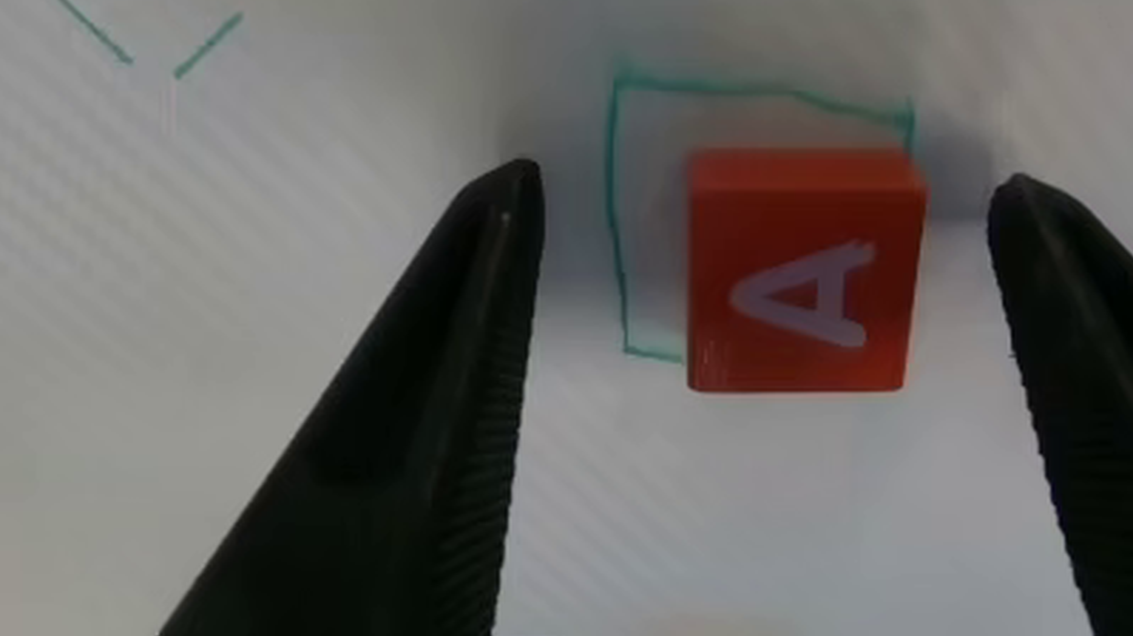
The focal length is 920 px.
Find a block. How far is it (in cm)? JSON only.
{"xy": [807, 214], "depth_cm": 11.2}
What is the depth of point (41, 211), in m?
0.127
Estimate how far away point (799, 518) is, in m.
0.150
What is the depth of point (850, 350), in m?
0.120
